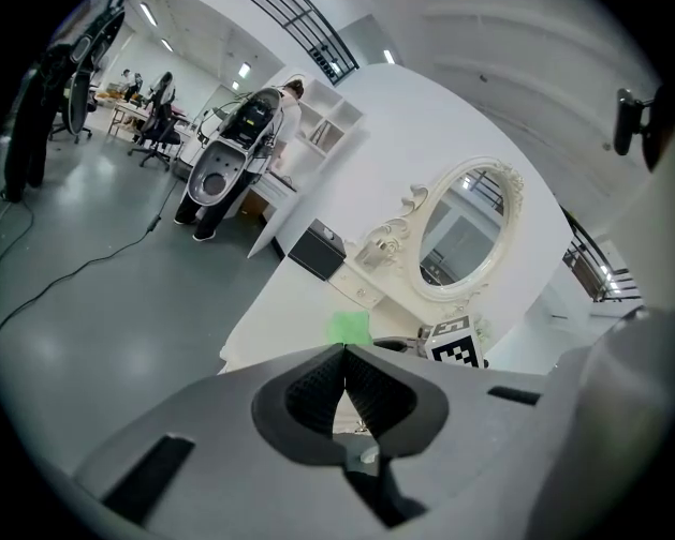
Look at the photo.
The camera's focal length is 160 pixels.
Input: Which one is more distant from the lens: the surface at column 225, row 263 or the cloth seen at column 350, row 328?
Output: the surface at column 225, row 263
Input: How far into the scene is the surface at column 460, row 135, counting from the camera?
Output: around 1.028m
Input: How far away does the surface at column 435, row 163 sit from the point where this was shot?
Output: around 1.181m
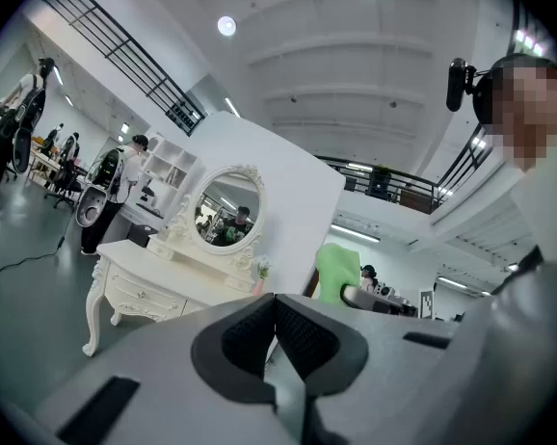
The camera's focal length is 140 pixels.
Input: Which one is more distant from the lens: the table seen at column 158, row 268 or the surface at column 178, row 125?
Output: the surface at column 178, row 125
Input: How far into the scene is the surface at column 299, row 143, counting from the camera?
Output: around 5.619m
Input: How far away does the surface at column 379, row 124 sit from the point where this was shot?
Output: around 3.538m
